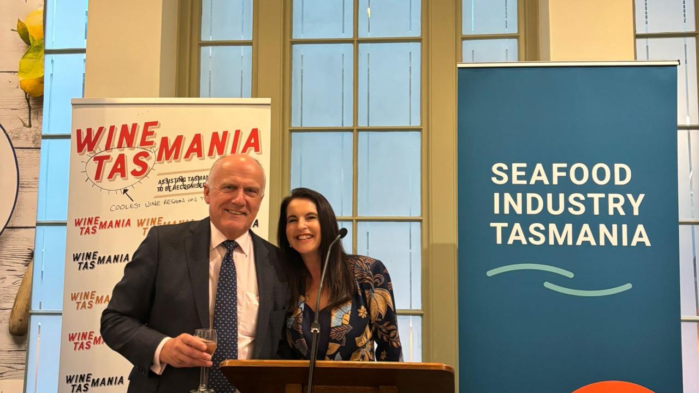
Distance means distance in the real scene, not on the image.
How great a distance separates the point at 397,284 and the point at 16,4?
2.92 metres

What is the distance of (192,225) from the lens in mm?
2732

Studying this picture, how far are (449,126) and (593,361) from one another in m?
1.61

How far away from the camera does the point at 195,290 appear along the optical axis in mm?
2535

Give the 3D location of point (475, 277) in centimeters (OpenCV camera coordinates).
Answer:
(55, 35, 309)

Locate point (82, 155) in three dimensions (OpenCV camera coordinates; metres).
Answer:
(-1.31, -0.20, 3.49)

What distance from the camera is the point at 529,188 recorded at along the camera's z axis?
3.10 metres

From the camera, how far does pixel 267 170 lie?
11.5 ft

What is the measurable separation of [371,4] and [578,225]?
6.39 ft

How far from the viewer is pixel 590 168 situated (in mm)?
3082

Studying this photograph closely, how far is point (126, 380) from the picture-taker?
3338mm

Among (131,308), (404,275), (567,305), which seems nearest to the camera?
(131,308)

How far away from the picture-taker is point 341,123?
4.19m

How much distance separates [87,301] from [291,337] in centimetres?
129

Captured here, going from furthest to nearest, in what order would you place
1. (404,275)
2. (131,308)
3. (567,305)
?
1. (404,275)
2. (567,305)
3. (131,308)

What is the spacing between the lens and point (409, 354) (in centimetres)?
400

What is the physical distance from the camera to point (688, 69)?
405cm

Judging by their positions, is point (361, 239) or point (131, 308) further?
point (361, 239)

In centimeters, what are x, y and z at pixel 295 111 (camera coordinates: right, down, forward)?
(-32, -50, 421)

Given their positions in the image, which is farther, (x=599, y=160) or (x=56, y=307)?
(x=56, y=307)

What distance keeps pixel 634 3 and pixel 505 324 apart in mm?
2199

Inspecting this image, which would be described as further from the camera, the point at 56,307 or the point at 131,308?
the point at 56,307

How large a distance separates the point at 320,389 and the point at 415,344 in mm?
2026
